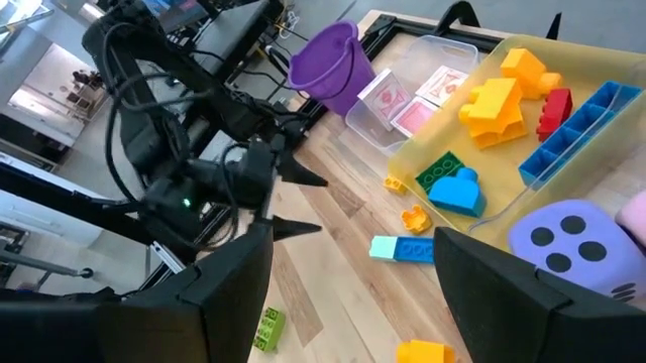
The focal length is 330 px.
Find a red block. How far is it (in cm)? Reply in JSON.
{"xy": [557, 107], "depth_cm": 38.4}
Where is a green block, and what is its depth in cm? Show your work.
Location: (445, 166)
Endpoints: (422, 186), (457, 158)
Size in the image = sqrt((457 - 422)^2 + (186 - 158)^2) = 45 px
True size ≈ 6.1 cm
Depth = focal length * true size / size in the image = 330 * 6.1 / 45 = 44.7 cm
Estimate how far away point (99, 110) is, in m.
5.328
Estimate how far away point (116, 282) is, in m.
3.205
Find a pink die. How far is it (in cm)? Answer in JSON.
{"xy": [631, 216], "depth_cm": 25.9}
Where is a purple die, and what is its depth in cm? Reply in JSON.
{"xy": [566, 237], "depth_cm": 27.5}
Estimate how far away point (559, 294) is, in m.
0.062
